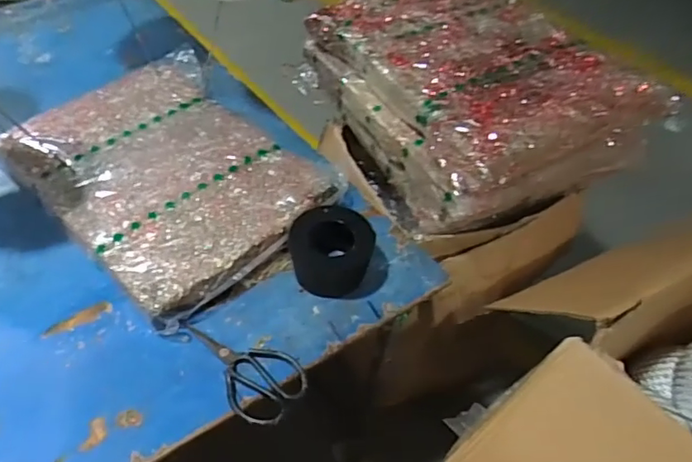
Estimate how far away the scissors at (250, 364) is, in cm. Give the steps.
Edges: (189, 333), (303, 367)
Real size parallel to the image plane ~ 15.0 cm
Apparent size = sqrt((303 - 189)**2 + (367 - 333)**2) = 119 px
Focal length ~ 550 px
Depth = focal length * real size / apparent size = 550 * 15.0 / 119 = 69.3 cm
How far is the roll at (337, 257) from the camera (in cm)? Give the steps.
Edges: (333, 204), (332, 298)
Real size parallel to the image plane ~ 13.1 cm
Apparent size = sqrt((333 - 332)**2 + (298 - 204)**2) = 94 px
Depth = focal length * real size / apparent size = 550 * 13.1 / 94 = 76.6 cm
